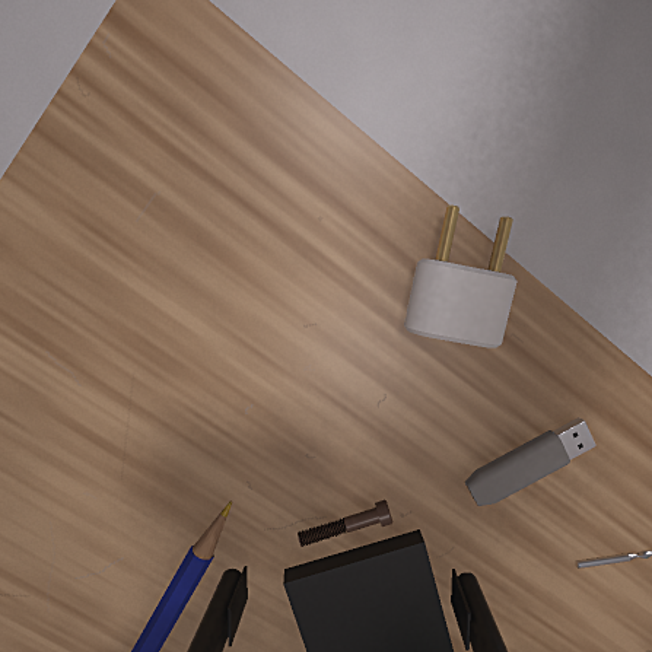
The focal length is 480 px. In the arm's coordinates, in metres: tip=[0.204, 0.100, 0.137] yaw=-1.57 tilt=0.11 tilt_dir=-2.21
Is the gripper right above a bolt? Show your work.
Bolt: at (347, 524)
Where the gripper would land: (340, 505)
Error right in the picture ≈ 0.003 m
Error up in the picture ≈ -0.004 m
Picture right, in the arm's axes = (cos(yaw), sin(yaw)) = (cos(-1.57), sin(-1.57)) = (0.001, -1.000)
Picture up, in the arm's axes = (-sin(yaw), cos(yaw)) = (1.000, 0.001)
Move = error right × picture right + error up × picture up = 0.003 × (0.001, -1.000) + (-0.004) × (1.000, 0.001) = (-0.004, -0.003) m
Target = tip + move = (0.204, 0.100) + (-0.004, -0.003) = (0.200, 0.097) m
Distance to move = √((-0.004)² + (-0.003)²) = 0.005 m
Lined up (within 0.02 m)? 0.005 < 0.02, so yes
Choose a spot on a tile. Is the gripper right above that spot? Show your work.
Tile: at (369, 614)
Where the gripper would land: (340, 505)
Error right in the picture ≈ 0.012 m
Error up in the picture ≈ -0.042 m
Picture right, in the arm's axes = (cos(yaw), sin(yaw)) = (cos(-1.57), sin(-1.57)) = (0.001, -1.000)
Picture up, in the arm's axes = (-sin(yaw), cos(yaw)) = (1.000, 0.001)
Move = error right × picture right + error up × picture up = 0.012 × (0.001, -1.000) + (-0.042) × (1.000, 0.001) = (-0.042, -0.012) m
Target = tip + move = (0.204, 0.100) + (-0.042, -0.012) = (0.162, 0.088) m
Distance to move = √((-0.042)² + (-0.012)²) = 0.044 m
Lined up (within 0.02 m)? 0.044 ≥ 0.02, so no
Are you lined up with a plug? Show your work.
Plug: at (530, 463)
Where the gripper would land: (340, 505)
Error right in the picture ≈ 0.072 m
Error up in the picture ≈ 0.020 m
Picture right, in the arm's axes = (cos(yaw), sin(yaw)) = (cos(-1.57), sin(-1.57)) = (0.001, -1.000)
Picture up, in the arm's axes = (-sin(yaw), cos(yaw)) = (1.000, 0.001)
Move = error right × picture right + error up × picture up = 0.072 × (0.001, -1.000) + 0.020 × (1.000, 0.001) = (0.020, -0.072) m
Target = tip + move = (0.204, 0.100) + (0.020, -0.072) = (0.224, 0.028) m
Distance to move = √(0.020² + (-0.072)²) = 0.075 m
Lined up (within 0.02 m)? 0.075 ≥ 0.02, so no
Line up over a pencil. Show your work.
Pencil: at (168, 611)
Where the gripper would land: (340, 505)
Error right in the picture ≈ -0.065 m
Error up in the picture ≈ -0.037 m
Picture right, in the arm's axes = (cos(yaw), sin(yaw)) = (cos(-1.57), sin(-1.57)) = (0.001, -1.000)
Picture up, in the arm's axes = (-sin(yaw), cos(yaw)) = (1.000, 0.001)
Move = error right × picture right + error up × picture up = -0.065 × (0.001, -1.000) + (-0.037) × (1.000, 0.001) = (-0.037, 0.065) m
Target = tip + move = (0.204, 0.100) + (-0.037, 0.065) = (0.167, 0.165) m
Distance to move = √((-0.037)² + 0.065²) = 0.075 m
Lined up before the move (within 0.02 m)? 0.075 ≥ 0.02, so no
